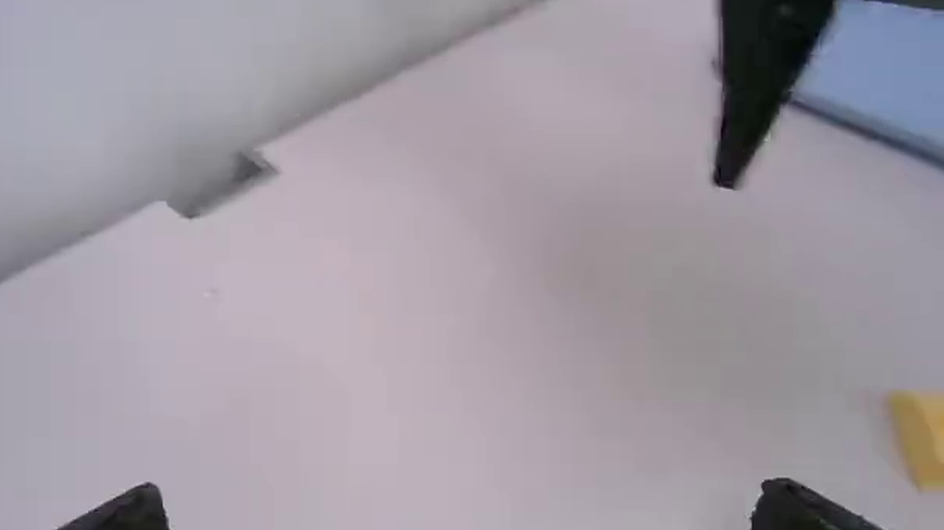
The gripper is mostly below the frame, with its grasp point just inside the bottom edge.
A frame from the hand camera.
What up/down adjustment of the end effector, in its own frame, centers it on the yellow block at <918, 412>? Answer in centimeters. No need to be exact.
It's 10 cm down in the gripper's frame.
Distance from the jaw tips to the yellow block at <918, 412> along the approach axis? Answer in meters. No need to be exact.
That'd be 0.15 m.
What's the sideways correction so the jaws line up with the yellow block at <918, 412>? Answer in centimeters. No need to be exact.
21 cm to the right, more or less.
